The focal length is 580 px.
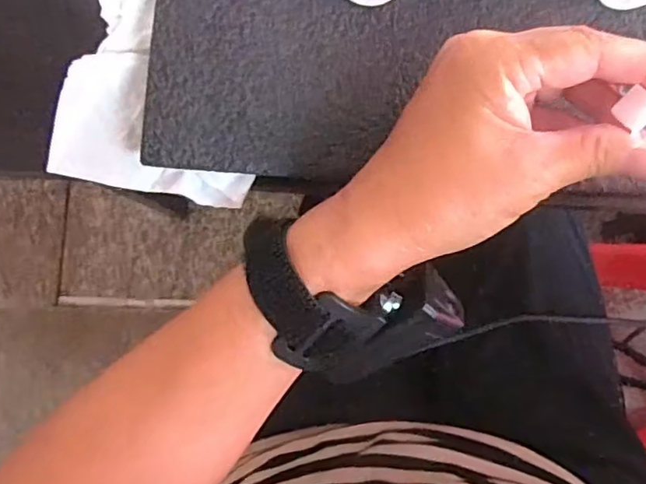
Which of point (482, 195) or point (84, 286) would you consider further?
point (84, 286)

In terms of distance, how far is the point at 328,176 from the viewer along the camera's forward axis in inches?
10.17

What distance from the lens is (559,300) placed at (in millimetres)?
402

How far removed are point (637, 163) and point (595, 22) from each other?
0.10 meters

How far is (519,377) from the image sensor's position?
406 millimetres

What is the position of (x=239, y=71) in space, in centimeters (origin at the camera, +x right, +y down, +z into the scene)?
(-3.6, -7.4, 25.4)

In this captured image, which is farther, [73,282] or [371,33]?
[73,282]

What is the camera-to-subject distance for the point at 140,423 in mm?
243

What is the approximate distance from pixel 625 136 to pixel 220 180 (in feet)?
0.56

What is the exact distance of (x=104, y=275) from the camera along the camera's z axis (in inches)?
39.97

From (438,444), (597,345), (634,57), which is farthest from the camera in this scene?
(597,345)

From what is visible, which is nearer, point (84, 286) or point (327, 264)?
point (327, 264)

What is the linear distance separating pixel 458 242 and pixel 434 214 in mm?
16

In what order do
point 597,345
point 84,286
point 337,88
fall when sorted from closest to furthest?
point 337,88 < point 597,345 < point 84,286

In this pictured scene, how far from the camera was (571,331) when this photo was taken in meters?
0.40

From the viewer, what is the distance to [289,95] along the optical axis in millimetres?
256

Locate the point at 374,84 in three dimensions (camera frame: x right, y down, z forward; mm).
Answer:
(24, -72, 262)

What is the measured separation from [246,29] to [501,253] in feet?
0.80

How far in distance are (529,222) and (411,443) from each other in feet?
0.57

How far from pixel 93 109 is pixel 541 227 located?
0.30 m

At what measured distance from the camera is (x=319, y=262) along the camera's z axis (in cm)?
21.8

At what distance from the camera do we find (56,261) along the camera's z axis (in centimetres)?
101.6

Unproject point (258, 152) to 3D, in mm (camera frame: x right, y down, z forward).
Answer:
(-27, -39, 252)
